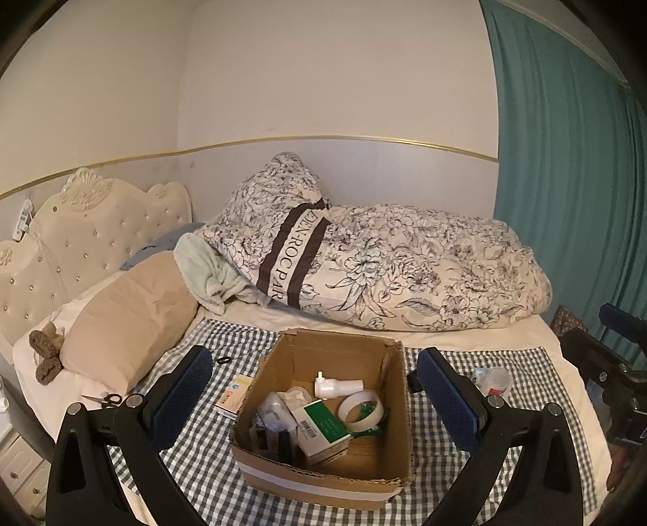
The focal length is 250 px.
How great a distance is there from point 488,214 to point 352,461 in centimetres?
137.3

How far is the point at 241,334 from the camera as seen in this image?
2.123 ft

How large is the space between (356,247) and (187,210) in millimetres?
1375

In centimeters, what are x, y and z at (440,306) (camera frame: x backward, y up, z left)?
(-63.6, -8.0, -35.7)

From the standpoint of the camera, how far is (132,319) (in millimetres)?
522

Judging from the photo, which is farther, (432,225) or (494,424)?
(432,225)

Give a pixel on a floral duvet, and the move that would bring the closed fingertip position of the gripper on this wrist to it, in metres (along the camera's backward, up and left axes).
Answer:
(404, 266), offset (-0.554, 0.066, -0.261)

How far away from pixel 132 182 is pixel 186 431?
1.440 meters

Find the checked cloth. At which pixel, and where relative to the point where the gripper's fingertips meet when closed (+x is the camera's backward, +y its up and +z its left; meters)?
(201, 457), offset (-0.198, -0.288, 0.200)

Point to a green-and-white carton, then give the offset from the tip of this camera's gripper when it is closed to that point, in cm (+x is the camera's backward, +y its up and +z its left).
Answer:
[323,424], offset (-21.2, -19.5, -1.6)

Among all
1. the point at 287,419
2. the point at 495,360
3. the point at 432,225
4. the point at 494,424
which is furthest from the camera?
the point at 432,225

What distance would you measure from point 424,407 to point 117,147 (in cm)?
180.3

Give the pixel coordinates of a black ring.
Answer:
(223,359)

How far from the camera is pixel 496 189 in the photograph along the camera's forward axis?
104.5 centimetres

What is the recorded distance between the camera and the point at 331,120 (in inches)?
45.69

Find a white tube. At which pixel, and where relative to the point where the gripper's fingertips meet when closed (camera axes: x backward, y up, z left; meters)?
(335, 386), offset (-0.332, -0.181, -0.044)

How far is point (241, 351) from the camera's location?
1.964ft

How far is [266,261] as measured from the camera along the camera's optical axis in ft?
2.265

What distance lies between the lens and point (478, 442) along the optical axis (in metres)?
0.052

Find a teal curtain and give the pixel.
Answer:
(566, 182)

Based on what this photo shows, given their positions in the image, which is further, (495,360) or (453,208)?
(453,208)

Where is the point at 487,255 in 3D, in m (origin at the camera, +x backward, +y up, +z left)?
(-0.723, 0.077, -0.613)

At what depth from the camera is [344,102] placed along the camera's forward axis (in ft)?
3.607
